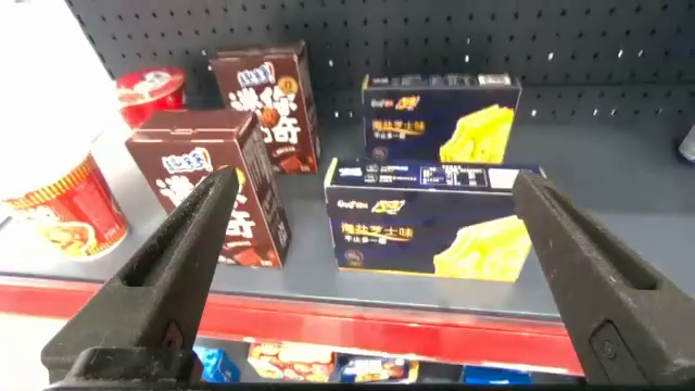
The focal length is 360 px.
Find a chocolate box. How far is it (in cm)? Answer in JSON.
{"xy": [426, 222], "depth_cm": 26.6}
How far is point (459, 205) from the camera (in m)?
0.25
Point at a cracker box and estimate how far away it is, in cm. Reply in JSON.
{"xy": [262, 74], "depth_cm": 34.8}
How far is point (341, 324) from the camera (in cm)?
30.5
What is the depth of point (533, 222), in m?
0.11
